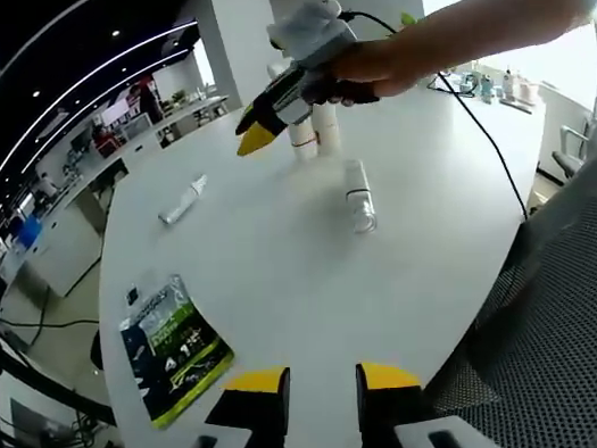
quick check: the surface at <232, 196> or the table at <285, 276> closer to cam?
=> The table at <285, 276>.
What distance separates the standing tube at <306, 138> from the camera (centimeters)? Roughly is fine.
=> 39 cm.
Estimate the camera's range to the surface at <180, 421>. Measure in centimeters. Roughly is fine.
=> 14 cm.
